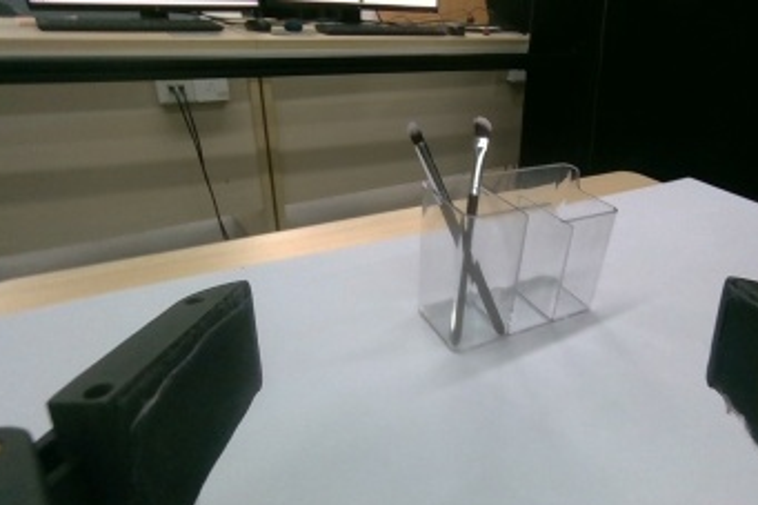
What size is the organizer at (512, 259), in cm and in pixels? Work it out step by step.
True size ≈ 13.3 cm
Edges: (421, 267), (606, 245)
Apparent size = sqrt((606 - 421)^2 + (267 - 245)^2) = 186 px
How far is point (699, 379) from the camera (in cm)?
31.7
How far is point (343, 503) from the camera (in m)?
0.23
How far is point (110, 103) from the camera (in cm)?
117.5
